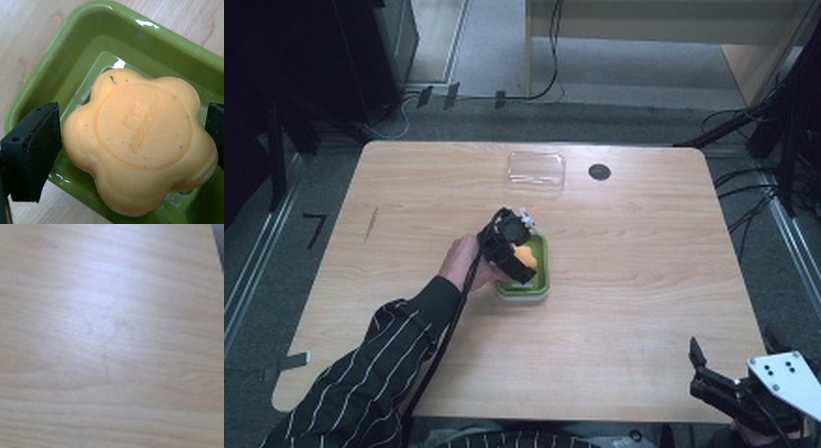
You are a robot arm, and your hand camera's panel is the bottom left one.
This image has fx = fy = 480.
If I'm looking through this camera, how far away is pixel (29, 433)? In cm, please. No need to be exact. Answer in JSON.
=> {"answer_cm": 28}
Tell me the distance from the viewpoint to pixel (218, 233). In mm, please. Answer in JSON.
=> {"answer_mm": 2140}
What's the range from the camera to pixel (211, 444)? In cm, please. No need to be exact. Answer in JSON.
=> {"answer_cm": 31}
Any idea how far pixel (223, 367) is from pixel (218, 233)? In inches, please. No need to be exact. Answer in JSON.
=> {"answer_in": 74}
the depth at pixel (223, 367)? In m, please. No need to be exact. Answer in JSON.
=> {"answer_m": 0.37}
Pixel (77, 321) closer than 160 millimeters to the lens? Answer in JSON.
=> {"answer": false}
